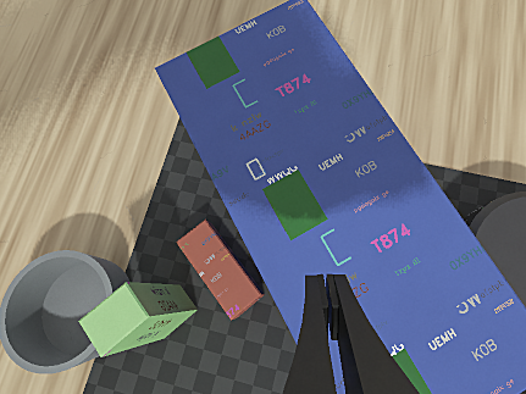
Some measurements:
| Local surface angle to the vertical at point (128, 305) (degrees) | 90 |
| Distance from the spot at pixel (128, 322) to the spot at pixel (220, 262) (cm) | 7.1 |
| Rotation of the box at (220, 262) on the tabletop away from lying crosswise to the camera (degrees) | 52 |
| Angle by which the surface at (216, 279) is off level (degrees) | 0 |
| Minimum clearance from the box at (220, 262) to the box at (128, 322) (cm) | 1.6 |
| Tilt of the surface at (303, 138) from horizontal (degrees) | 0 |
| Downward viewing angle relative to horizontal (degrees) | 75 |
